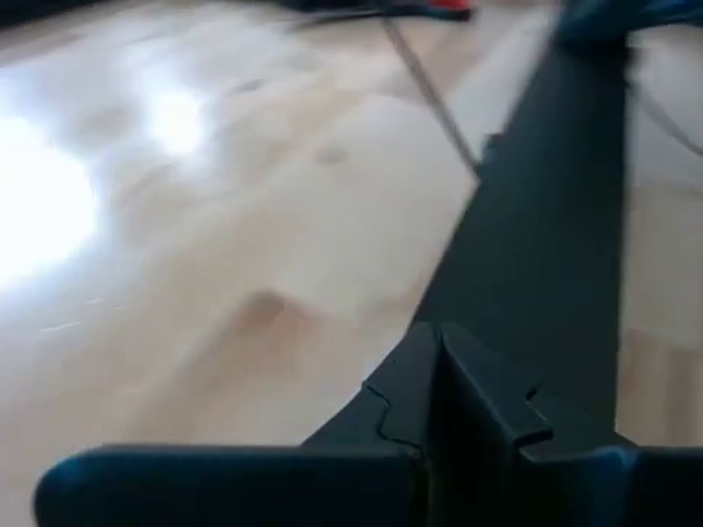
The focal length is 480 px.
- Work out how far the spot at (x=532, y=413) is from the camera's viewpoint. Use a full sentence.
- In camera coordinates, the spot at (x=532, y=413) has a depth of 63 mm.
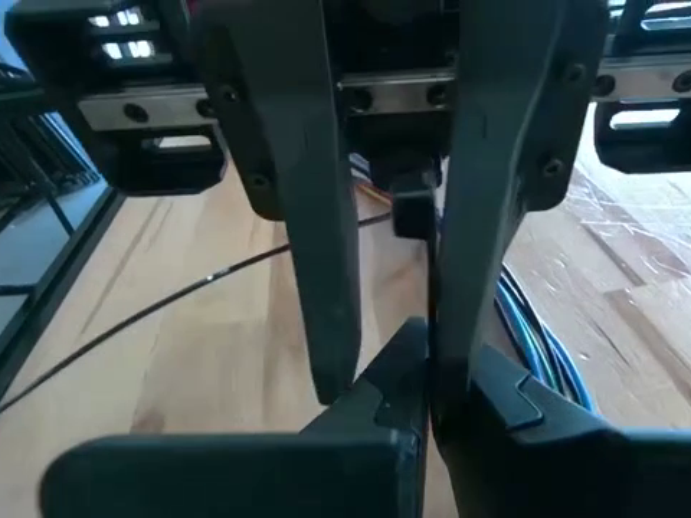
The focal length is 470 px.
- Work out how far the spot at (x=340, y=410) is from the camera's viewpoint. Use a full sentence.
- In camera coordinates, the spot at (x=340, y=410) has a depth of 63 mm.
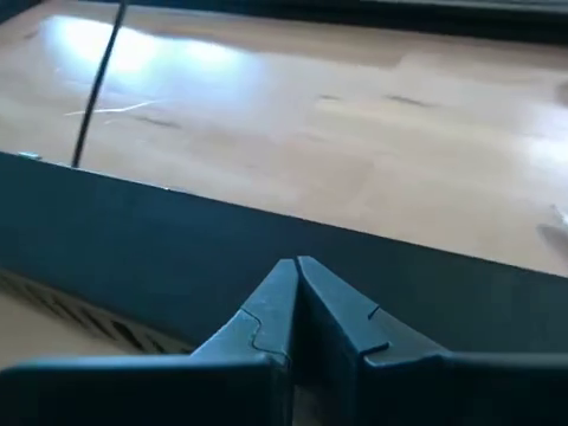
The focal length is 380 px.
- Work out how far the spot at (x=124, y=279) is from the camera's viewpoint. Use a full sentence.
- In camera coordinates, the spot at (x=124, y=279) has a depth of 133 mm.
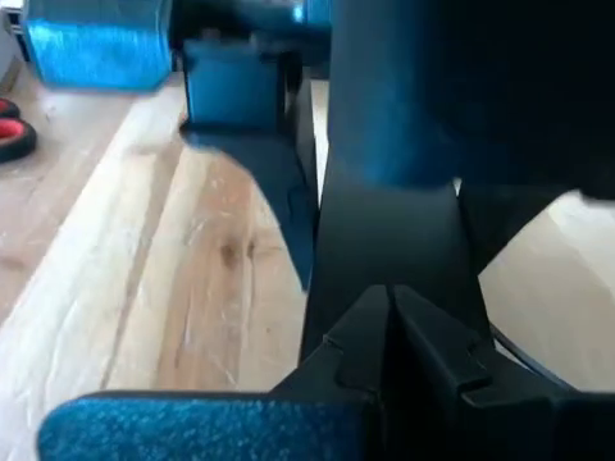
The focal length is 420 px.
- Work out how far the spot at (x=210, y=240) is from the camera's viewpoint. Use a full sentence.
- In camera coordinates, the spot at (x=210, y=240) has a depth of 162 mm.
